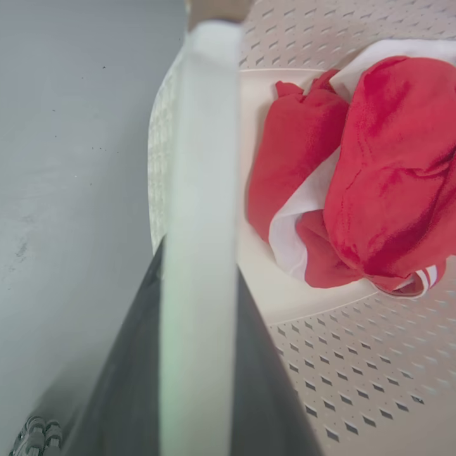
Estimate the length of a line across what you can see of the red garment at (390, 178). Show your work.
Actual size: about 16.1 cm
Edges: (379, 286), (403, 57)
Size in pixels = sqrt((403 - 379)^2 + (286 - 57)^2) = 230 px
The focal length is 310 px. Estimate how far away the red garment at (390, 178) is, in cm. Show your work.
Distance from the camera = focal length * actual size / size in pixels = 310 * 16.1 / 230 = 21.7 cm
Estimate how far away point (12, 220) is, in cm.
39.8
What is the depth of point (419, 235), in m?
0.221
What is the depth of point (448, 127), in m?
0.196
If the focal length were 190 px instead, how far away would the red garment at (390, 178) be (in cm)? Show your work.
Distance from the camera = focal length * actual size / size in pixels = 190 * 16.1 / 230 = 13.3 cm
